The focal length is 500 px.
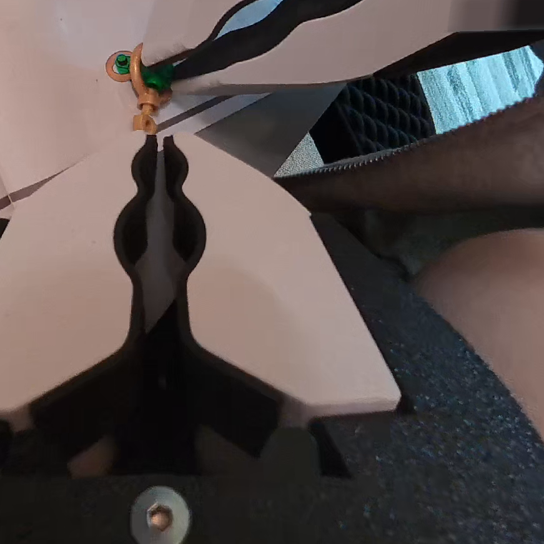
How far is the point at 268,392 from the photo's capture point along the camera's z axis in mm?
71

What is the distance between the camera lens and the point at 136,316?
0.08 meters

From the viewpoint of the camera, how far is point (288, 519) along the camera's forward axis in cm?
5.7

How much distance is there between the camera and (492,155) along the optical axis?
0.20 metres

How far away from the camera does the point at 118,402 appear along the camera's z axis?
0.07 m

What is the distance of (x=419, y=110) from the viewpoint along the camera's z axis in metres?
0.38

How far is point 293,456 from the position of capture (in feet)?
0.21

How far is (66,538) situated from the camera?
0.05m

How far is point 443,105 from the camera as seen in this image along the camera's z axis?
0.48m
